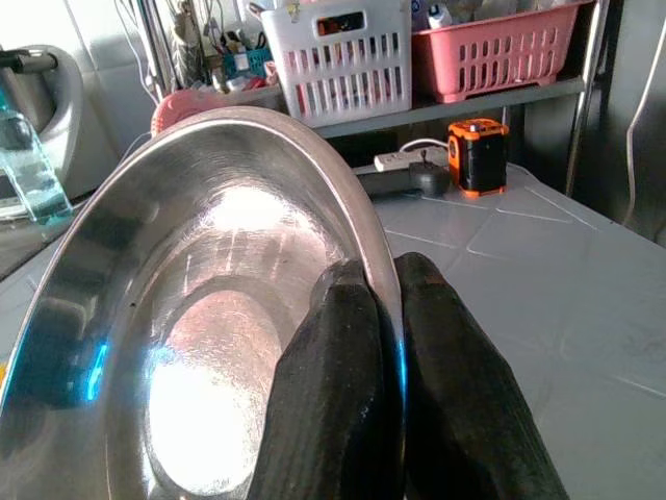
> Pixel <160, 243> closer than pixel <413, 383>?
no
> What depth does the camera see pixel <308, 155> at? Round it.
roughly 10 cm
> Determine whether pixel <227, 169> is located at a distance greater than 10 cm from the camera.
yes
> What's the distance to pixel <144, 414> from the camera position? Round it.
roughly 16 cm
